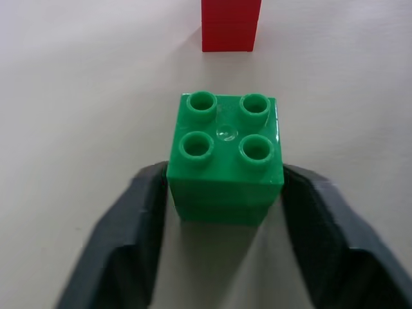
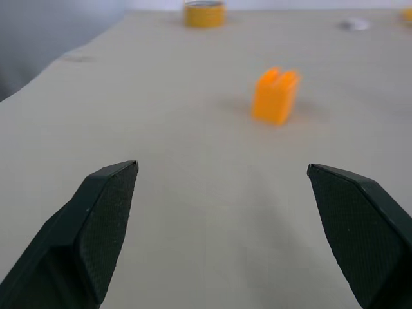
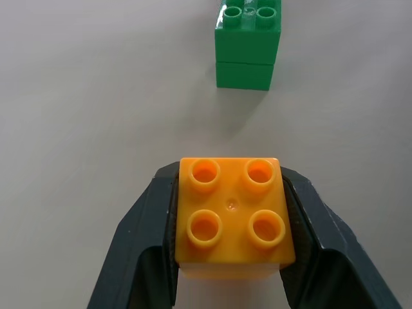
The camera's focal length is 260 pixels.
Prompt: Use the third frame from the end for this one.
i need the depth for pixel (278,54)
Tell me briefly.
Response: About 152 mm from the camera.

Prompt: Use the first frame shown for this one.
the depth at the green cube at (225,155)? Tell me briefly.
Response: 79 mm or so.

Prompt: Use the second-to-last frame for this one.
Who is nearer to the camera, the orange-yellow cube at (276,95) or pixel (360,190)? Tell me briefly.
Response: Pixel (360,190), by the look of it.

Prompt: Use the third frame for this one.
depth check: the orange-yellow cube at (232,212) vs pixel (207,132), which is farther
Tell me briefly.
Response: Pixel (207,132) is the more distant one.

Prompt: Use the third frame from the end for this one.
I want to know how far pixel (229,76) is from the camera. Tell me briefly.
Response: Approximately 145 mm.

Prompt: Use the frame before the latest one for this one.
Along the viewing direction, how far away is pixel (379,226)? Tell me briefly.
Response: Pixel (379,226) sits about 64 mm away.

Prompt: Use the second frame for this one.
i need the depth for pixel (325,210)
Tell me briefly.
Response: About 89 mm.

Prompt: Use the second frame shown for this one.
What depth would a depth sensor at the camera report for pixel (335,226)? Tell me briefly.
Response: Maybe 83 mm.

